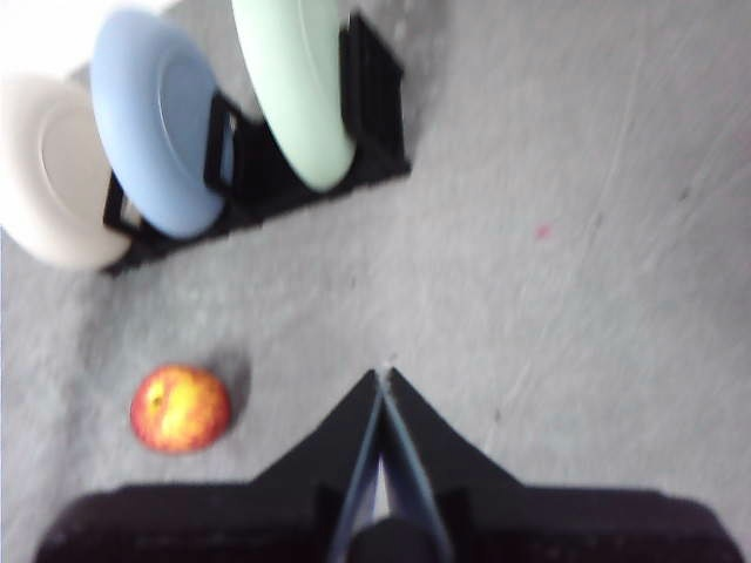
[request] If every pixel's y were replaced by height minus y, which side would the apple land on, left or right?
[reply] left
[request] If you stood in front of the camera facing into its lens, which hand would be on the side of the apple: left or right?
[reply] right
